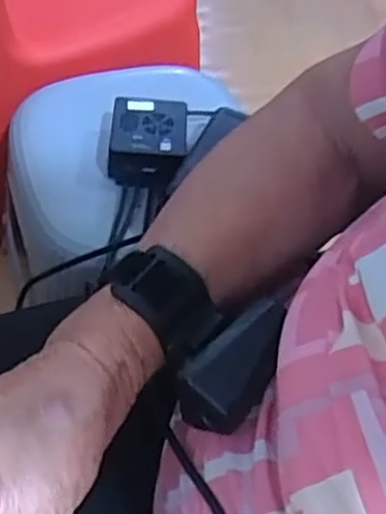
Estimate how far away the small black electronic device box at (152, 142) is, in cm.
68.5
